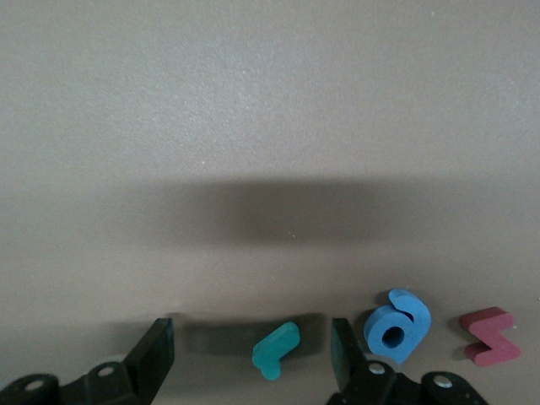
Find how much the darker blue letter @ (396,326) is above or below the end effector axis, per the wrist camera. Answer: Up: 7 mm.
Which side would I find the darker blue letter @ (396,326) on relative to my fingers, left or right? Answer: Right.
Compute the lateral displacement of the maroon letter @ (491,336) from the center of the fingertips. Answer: Right: 113 mm.
